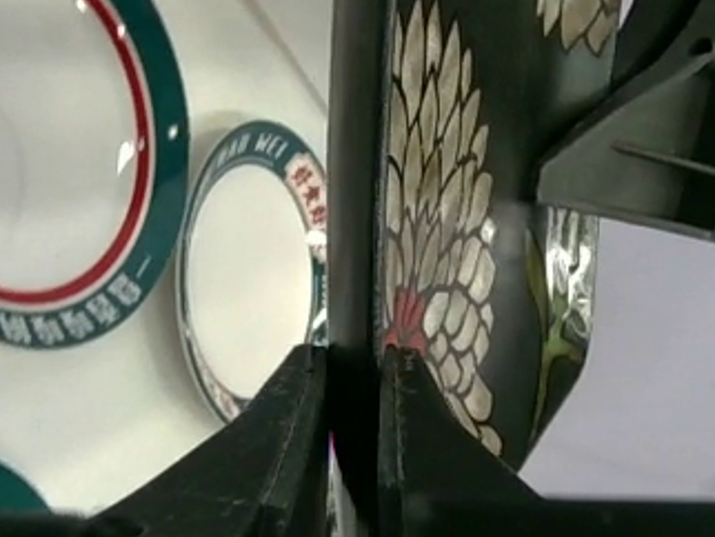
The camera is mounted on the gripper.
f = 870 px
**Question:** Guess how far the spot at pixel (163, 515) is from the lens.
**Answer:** 7.7 centimetres

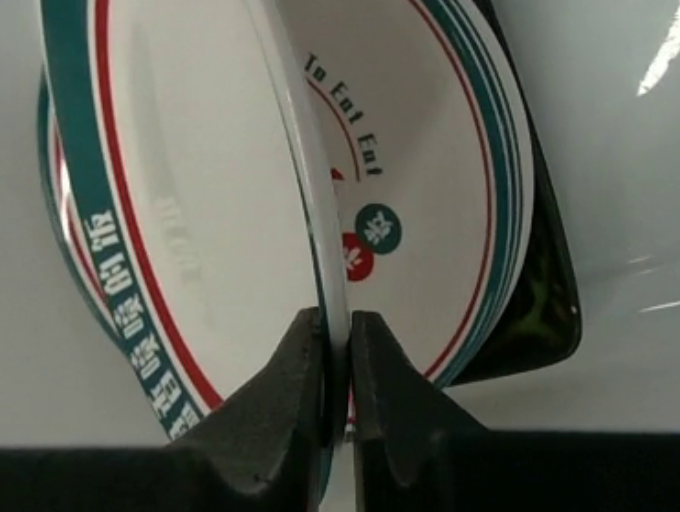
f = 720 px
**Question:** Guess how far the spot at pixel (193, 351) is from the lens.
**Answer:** 23.4 centimetres

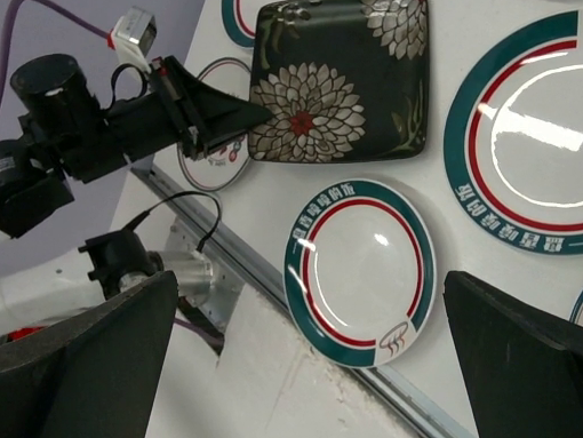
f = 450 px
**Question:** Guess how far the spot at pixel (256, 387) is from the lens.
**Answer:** 58.9 centimetres

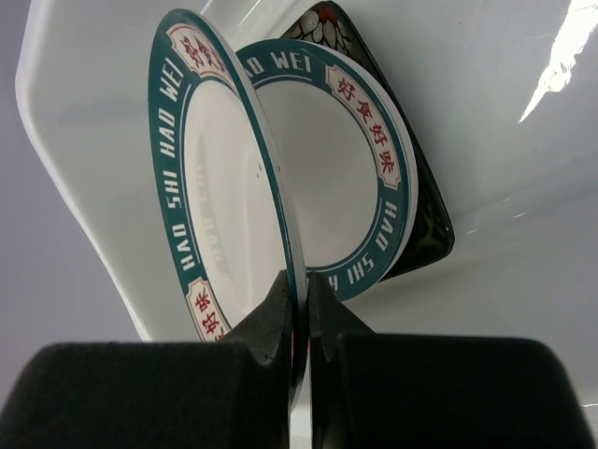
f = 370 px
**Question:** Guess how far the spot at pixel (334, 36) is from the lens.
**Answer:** 24.7 centimetres

